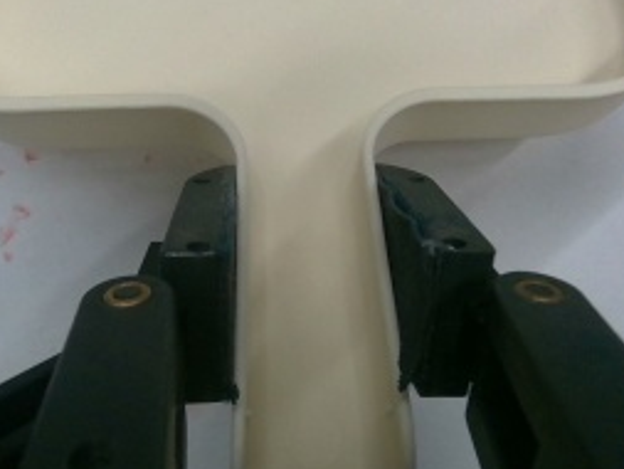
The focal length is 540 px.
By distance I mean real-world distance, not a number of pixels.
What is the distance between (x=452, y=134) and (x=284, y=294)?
0.05 metres

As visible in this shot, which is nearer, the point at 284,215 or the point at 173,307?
the point at 173,307

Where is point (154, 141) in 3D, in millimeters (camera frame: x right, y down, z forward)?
(-34, -20, 112)

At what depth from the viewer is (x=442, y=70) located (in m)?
0.13

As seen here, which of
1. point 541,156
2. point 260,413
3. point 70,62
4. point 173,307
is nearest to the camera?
point 173,307

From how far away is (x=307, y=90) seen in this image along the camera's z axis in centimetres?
12.5

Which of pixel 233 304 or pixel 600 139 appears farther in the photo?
pixel 600 139

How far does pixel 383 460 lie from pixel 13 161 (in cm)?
12.2

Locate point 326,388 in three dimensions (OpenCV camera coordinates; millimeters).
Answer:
(3, 28, 95)

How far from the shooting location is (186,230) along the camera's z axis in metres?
0.07

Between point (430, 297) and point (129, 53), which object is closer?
point (430, 297)

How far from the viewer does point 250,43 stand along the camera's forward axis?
13.0 centimetres

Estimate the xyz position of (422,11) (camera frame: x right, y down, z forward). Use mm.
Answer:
(27, -55, 135)

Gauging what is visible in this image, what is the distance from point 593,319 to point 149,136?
86 millimetres

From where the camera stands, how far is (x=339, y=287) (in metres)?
0.10

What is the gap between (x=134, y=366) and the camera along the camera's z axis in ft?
0.17

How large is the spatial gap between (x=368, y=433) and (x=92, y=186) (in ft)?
0.32

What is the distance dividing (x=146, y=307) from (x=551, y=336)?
1.82 inches

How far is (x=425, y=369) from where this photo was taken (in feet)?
0.25

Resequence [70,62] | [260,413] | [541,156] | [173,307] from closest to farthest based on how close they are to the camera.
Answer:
[173,307] → [260,413] → [70,62] → [541,156]

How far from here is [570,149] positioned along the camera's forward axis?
14.9cm

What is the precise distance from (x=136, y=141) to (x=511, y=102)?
0.07 m

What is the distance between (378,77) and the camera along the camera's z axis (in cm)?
12.7
